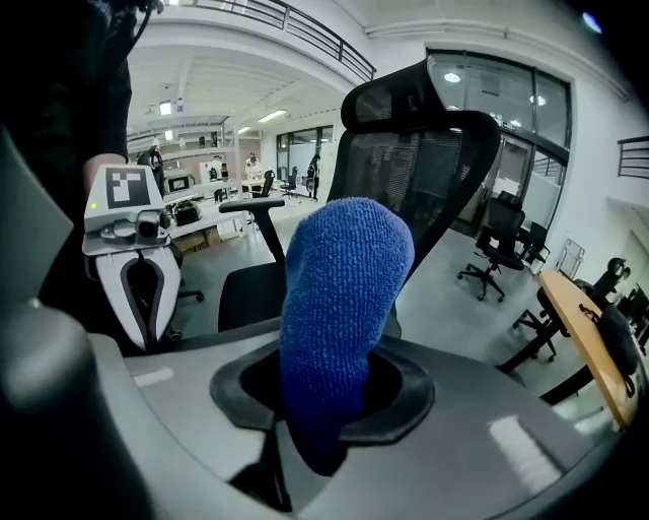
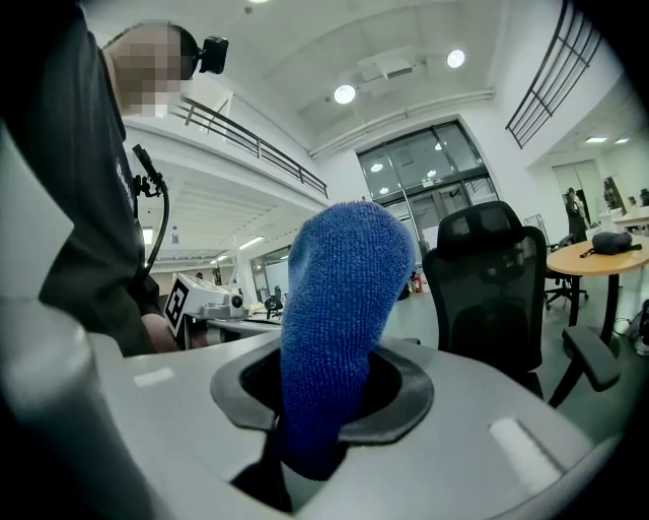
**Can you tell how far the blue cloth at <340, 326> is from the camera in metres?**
About 0.06 m.

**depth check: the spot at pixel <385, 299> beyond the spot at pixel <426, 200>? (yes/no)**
No

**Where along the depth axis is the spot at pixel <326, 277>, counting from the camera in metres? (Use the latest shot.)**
The spot at pixel <326, 277> sits about 0.06 m away.

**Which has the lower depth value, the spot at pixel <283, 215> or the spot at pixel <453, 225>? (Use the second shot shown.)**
The spot at pixel <453, 225>, it seems.

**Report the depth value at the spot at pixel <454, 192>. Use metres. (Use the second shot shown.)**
Its depth is about 3.18 m.

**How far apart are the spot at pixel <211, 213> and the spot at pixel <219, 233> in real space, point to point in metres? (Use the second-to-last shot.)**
The distance is about 0.31 m.

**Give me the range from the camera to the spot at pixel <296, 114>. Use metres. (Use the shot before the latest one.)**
I'd say 3.78 m.

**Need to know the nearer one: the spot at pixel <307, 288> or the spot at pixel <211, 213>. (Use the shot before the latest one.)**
Pretty sure it's the spot at pixel <307, 288>.

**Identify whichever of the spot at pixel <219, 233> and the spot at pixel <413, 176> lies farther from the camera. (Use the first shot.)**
The spot at pixel <219, 233>, it's more distant.

